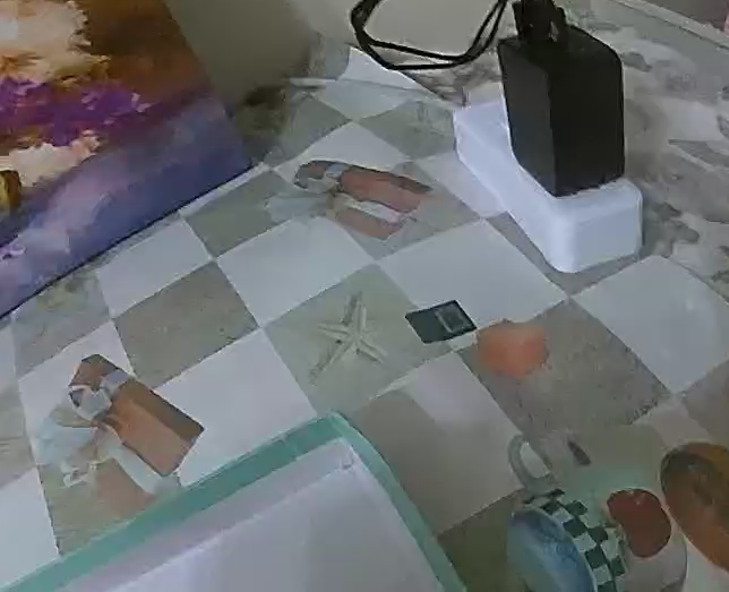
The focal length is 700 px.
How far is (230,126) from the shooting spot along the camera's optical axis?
41.5 cm

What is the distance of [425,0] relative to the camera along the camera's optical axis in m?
0.509

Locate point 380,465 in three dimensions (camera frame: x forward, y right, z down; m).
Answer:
(0.221, 0.006, 0.055)

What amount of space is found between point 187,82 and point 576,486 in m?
0.308

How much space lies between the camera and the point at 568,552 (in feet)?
0.698

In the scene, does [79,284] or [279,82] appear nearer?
[79,284]

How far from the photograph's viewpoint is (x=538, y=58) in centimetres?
26.2

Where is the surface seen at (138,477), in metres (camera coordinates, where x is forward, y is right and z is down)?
(0.271, -0.094, 0.074)

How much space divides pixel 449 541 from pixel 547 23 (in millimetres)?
201

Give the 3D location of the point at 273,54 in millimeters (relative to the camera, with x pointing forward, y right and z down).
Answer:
(503, -59, -185)

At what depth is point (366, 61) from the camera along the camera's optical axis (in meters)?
0.467

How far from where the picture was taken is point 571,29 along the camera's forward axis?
0.274 meters

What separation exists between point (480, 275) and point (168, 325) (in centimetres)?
15.1

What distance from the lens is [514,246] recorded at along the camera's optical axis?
32.5 cm

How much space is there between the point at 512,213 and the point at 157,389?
7.49 inches

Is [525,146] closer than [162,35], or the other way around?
[525,146]

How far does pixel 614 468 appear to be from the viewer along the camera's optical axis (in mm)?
233

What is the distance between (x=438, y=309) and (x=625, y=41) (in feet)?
1.021

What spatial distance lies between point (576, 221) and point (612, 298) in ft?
0.117

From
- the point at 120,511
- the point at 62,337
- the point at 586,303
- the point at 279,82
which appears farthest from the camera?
the point at 279,82

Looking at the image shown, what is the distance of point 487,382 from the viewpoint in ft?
0.885

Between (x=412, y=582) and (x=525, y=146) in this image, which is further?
(x=525, y=146)

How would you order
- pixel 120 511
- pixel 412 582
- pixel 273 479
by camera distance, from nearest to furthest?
pixel 412 582
pixel 273 479
pixel 120 511
